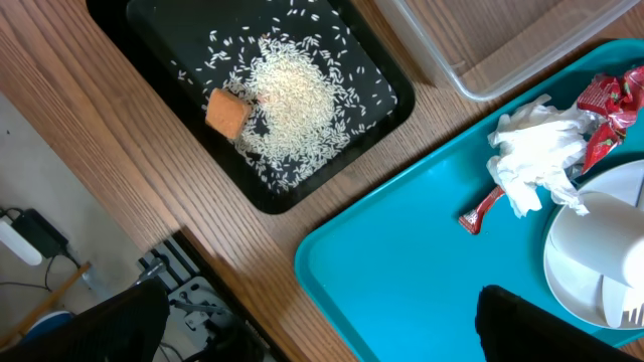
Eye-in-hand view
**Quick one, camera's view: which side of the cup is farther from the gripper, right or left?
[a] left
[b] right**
b

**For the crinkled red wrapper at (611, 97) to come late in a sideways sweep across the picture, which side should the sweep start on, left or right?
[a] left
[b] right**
a

